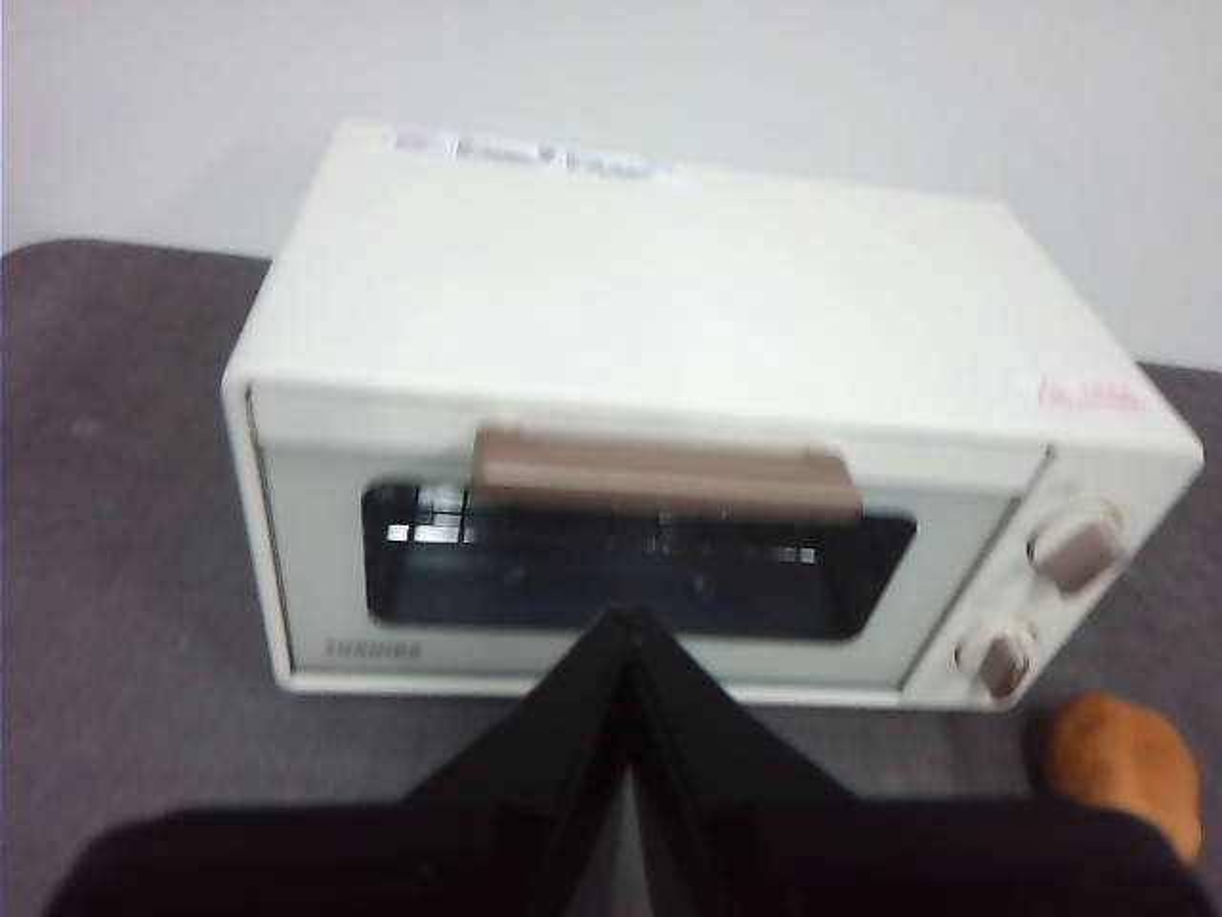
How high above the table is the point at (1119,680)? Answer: It's 0.000 metres up.
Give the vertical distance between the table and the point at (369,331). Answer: Its height is 0.214 metres.
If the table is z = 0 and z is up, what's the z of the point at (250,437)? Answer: It's 0.187 metres up.
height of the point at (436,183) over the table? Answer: Its height is 0.218 metres.
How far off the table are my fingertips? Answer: The drop is 0.292 metres.
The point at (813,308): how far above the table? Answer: It's 0.216 metres up.
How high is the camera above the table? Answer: It's 0.394 metres up.
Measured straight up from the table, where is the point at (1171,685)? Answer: It's 0.000 metres up.
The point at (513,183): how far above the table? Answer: It's 0.218 metres up.
